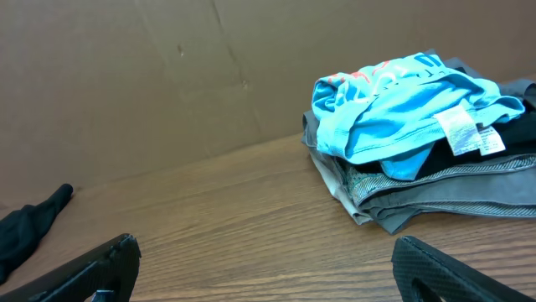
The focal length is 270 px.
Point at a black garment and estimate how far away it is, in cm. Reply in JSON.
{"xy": [25, 226], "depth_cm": 57.4}
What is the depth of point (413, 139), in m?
0.274
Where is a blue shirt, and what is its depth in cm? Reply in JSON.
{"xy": [377, 104], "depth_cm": 29.9}
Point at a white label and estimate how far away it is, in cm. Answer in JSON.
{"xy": [455, 120], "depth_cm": 26.4}
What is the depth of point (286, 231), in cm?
36.4
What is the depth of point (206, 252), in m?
0.375
